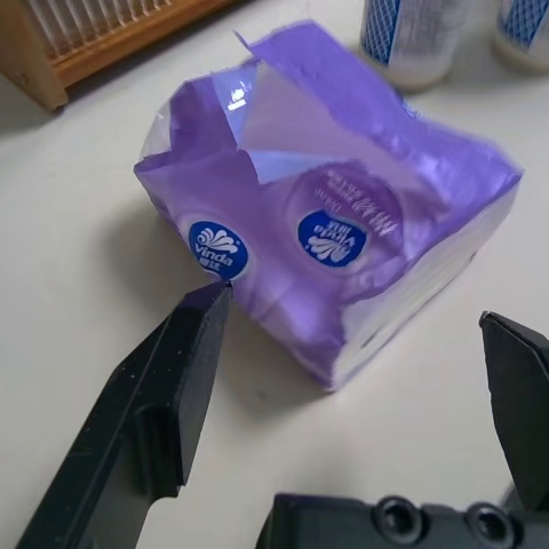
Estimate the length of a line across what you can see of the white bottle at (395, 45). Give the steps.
Physical span: about 5.4 cm
Opposite edges: (361, 45), (455, 45)
Apparent span = 455 - 361 = 94 px
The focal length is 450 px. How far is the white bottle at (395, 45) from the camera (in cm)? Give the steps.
Distance from the camera = focal length * physical span / apparent span = 450 * 5.4 / 94 = 25.9 cm
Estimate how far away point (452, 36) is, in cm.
25.0
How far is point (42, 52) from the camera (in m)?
0.220
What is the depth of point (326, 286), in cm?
14.7
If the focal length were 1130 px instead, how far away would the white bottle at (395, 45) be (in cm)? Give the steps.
Distance from the camera = focal length * physical span / apparent span = 1130 * 5.4 / 94 = 64.9 cm
